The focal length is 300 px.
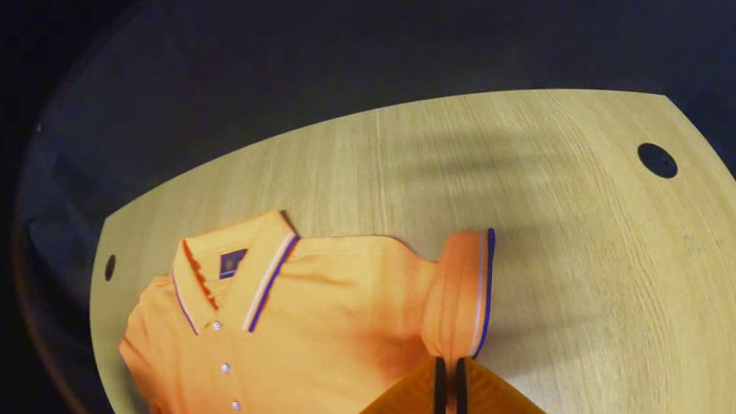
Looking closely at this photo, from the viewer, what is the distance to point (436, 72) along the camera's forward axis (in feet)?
0.953

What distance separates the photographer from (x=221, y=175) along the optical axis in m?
0.369

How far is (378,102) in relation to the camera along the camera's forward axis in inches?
13.37

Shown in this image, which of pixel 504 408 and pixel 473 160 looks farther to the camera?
pixel 473 160

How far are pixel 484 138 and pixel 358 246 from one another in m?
0.174

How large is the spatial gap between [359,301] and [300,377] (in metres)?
0.087

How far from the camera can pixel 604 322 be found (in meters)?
0.147

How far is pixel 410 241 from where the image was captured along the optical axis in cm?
23.7

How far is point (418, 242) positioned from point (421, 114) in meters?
0.179

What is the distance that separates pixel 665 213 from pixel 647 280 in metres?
0.087

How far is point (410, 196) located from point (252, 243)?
0.526ft

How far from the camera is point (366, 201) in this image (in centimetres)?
27.3

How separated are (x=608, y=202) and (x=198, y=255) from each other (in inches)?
16.69

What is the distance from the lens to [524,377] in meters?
0.148

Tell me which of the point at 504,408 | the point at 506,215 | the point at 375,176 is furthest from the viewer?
the point at 375,176

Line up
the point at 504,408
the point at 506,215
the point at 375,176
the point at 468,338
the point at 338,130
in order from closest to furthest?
the point at 504,408
the point at 468,338
the point at 506,215
the point at 375,176
the point at 338,130

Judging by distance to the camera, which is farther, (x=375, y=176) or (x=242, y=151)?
(x=242, y=151)

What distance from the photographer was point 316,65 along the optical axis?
0.275 metres

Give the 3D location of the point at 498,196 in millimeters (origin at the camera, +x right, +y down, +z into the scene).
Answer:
(112, -13, 236)

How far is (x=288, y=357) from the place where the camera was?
0.660ft

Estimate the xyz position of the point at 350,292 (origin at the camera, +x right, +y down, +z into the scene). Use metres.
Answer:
(-0.016, 0.076, 0.224)

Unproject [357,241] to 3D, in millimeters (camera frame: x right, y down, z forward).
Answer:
(-10, 33, 249)
